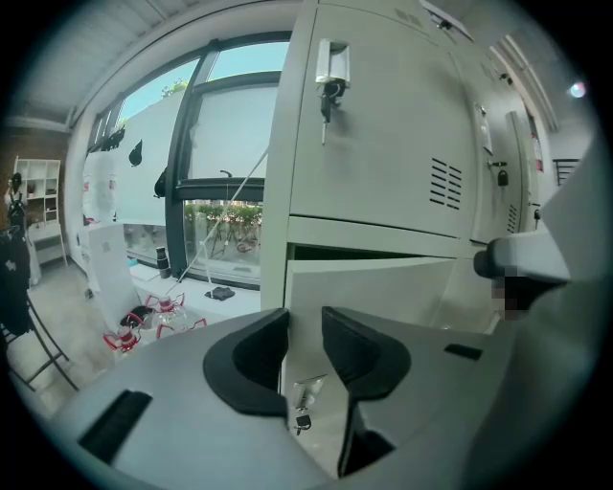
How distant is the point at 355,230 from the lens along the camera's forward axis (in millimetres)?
159

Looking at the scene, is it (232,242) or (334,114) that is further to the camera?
(232,242)

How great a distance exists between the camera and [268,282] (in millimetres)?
172

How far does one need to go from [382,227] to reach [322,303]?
11.6 cm

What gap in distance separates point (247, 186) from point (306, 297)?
2.869ft

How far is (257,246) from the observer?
101.9cm

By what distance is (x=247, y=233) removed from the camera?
3.280 feet

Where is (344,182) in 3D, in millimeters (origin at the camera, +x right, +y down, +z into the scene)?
(43, -64, 148)

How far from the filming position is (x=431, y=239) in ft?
0.53

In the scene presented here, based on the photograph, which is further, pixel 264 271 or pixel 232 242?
pixel 232 242

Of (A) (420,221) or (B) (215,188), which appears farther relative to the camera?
(B) (215,188)

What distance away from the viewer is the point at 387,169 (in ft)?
0.47

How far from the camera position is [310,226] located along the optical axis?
0.521ft

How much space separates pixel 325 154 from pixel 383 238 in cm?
11.8

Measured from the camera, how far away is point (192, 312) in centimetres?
63.3

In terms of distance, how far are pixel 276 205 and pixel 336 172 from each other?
75 millimetres

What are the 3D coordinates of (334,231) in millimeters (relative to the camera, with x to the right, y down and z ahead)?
(34, -11, 160)
